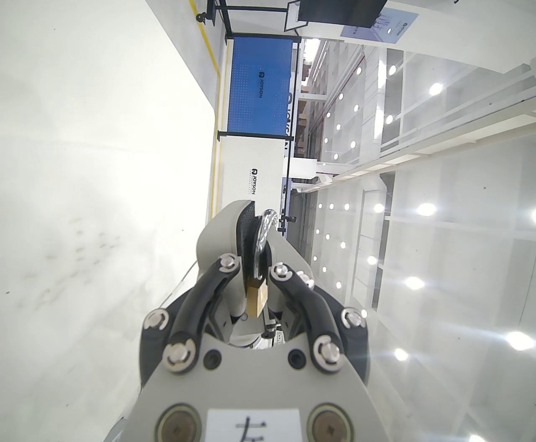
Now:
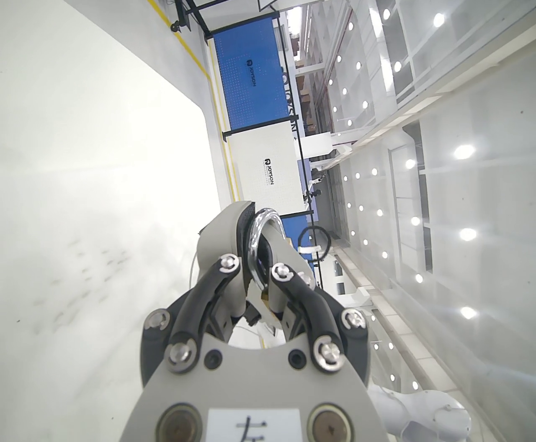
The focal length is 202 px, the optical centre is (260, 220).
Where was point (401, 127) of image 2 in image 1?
[379, 173]
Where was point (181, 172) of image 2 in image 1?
[183, 167]
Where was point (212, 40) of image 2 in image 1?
[231, 41]
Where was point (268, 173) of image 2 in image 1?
[252, 183]
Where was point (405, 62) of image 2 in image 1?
[397, 118]
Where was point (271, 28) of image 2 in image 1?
[289, 49]
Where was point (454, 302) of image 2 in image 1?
[390, 343]
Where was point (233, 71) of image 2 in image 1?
[243, 76]
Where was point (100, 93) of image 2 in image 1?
[136, 76]
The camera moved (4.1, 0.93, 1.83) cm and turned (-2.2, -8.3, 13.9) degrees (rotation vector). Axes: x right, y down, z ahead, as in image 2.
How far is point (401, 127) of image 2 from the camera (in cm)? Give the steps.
Match in image 1: (379, 173)
Lens distortion: too large to triangulate
Estimated depth ≈ 417.6 cm
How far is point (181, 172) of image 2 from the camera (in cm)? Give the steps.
Match in image 1: (183, 167)
Lens distortion: small
Corrected for the turn = (183, 167) rotated by (2.2, 8.3, -13.9) degrees = (203, 177)
Shift in x = 203 - 181 = 22 px
Pixels from centre = 203 - 260 = -57 px
Depth = (focal length * move right - pixels from centre * move ahead) / shift = (202 * 4.1 - (-57) * 1.83) / 22 = (828.2 - (-104.31)) / 22 = 932.51 / 22 = 42.4 cm
